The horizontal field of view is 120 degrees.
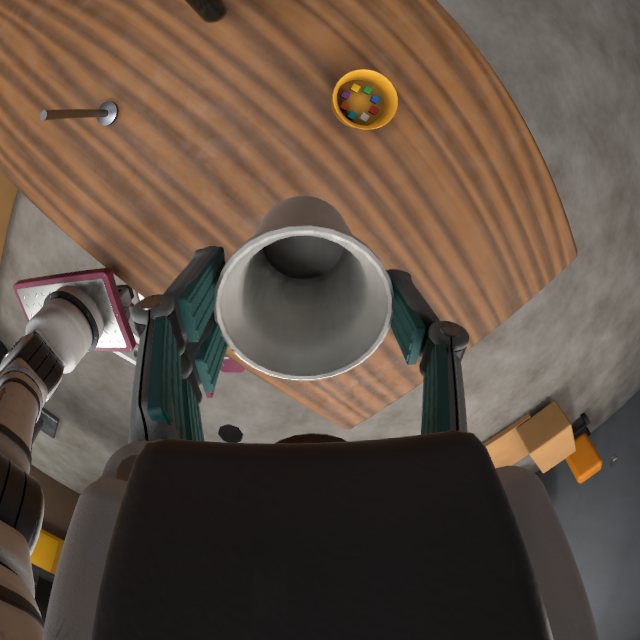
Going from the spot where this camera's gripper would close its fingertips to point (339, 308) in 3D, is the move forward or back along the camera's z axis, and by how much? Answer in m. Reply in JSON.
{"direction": "forward", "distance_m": 0.039}

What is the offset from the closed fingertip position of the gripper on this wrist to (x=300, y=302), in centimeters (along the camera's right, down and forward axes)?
(-0.6, -0.3, 5.8)

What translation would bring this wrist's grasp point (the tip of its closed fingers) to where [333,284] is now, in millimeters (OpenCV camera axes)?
(15, -15, 63)

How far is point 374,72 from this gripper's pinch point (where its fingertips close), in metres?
0.449

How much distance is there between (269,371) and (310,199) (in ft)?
0.345

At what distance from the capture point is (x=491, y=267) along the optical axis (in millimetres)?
635

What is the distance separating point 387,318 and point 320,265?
0.095 m

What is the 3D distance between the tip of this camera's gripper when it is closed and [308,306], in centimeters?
5.4

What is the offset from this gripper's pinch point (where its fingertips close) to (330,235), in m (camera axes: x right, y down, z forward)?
(0.010, -0.023, -0.026)

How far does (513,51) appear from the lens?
2.898ft

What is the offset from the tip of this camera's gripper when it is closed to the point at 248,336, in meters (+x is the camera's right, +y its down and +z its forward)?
(-0.028, 0.015, 0.010)

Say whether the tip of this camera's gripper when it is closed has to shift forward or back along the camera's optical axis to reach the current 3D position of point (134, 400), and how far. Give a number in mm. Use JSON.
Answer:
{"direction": "back", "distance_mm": 73}

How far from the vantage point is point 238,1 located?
0.308 m

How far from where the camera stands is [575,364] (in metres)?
2.175

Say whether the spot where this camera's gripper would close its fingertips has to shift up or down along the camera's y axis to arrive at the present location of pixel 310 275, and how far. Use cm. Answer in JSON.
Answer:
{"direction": "up", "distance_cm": 2.4}

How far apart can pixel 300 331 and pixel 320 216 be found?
62 mm

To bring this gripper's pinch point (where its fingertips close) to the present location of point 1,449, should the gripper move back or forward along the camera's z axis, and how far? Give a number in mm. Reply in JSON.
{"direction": "forward", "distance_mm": 29}

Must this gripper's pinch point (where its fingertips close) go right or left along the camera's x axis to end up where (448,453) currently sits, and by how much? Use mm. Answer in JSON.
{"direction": "right", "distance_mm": 17}

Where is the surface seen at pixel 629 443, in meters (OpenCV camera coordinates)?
(4.562, 1.820, 2.560)

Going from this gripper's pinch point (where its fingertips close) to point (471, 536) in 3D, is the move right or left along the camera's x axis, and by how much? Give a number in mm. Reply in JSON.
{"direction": "right", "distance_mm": 17}
